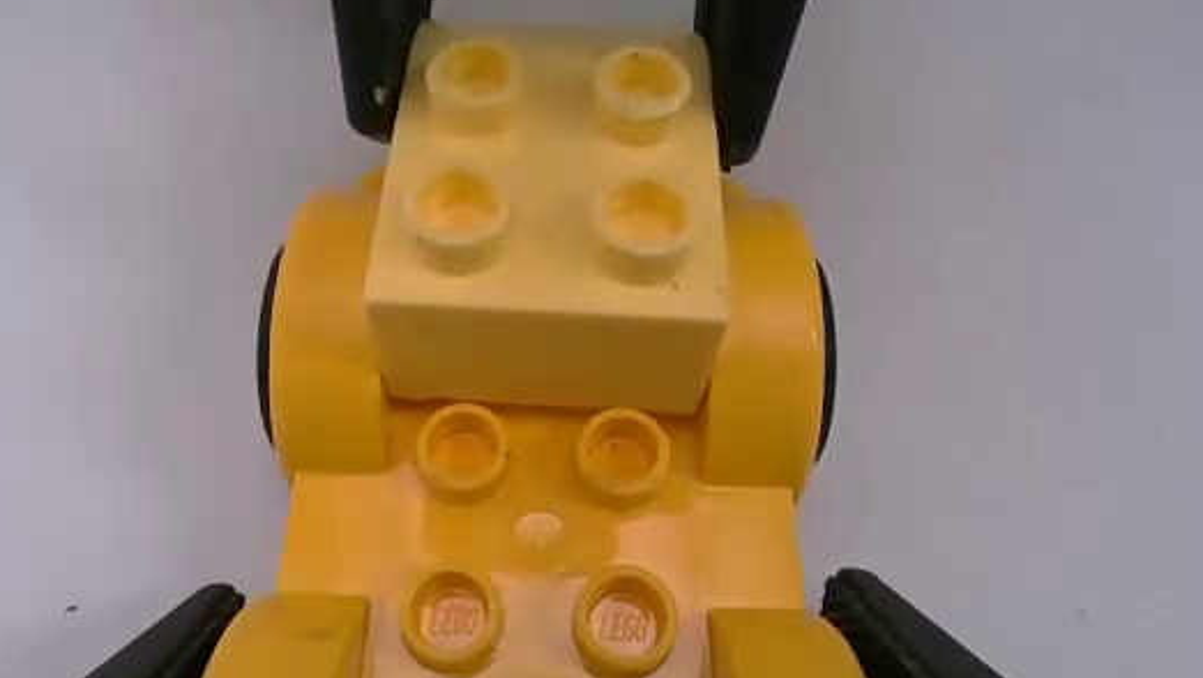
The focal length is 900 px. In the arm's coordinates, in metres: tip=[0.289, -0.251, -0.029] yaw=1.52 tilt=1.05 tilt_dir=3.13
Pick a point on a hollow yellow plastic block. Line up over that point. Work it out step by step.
Hollow yellow plastic block: at (547, 270)
Where the gripper would land: (533, 630)
Error right in the picture ≈ 0.004 m
Error up in the picture ≈ 0.022 m
Picture right, in the arm's axes = (cos(yaw), sin(yaw)) = (cos(1.52), sin(1.52)) = (0.051, 0.999)
Picture up, in the arm's axes = (-sin(yaw), cos(yaw)) = (-0.999, 0.051)
Move = error right × picture right + error up × picture up = 0.004 × (0.051, 0.999) + 0.022 × (-0.999, 0.051) = (-0.022, 0.005) m
Target = tip + move = (0.289, -0.251) + (-0.022, 0.005) = (0.267, -0.246) m
Distance to move = √((-0.022)² + 0.005²) = 0.023 m
Lined up before moving (within 0.02 m)? 0.023 ≥ 0.02, so no
